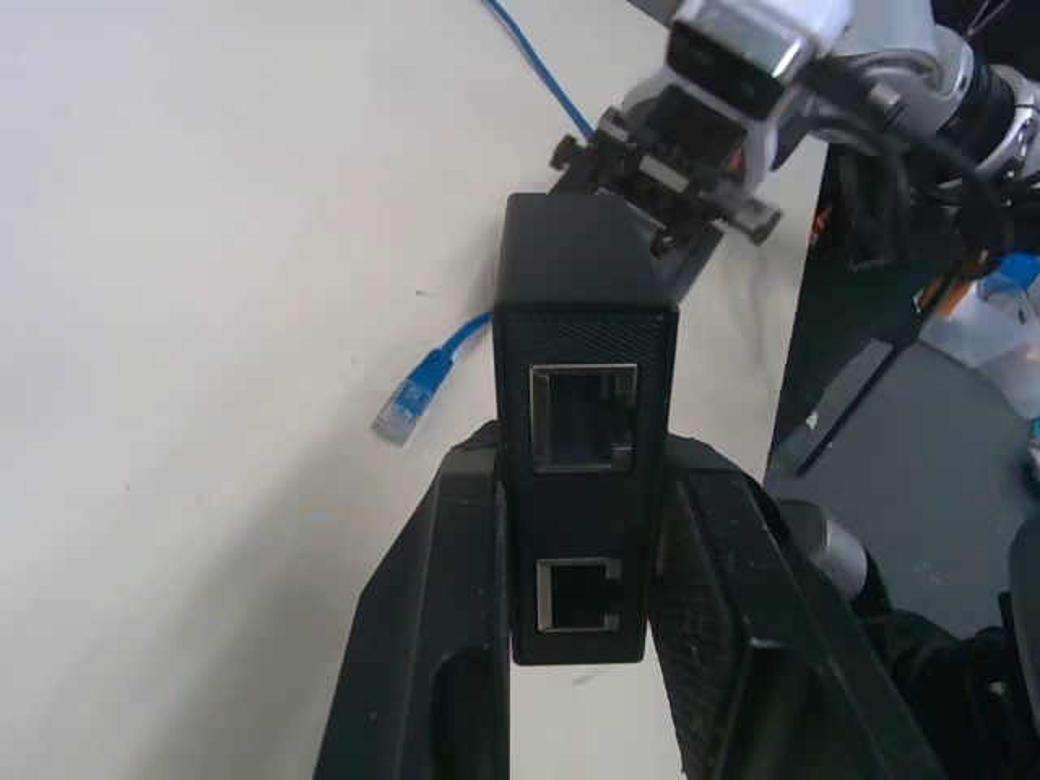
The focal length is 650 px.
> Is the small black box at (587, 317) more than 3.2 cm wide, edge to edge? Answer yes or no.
No.
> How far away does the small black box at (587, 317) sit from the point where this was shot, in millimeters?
71
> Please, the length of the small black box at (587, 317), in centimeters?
7.1
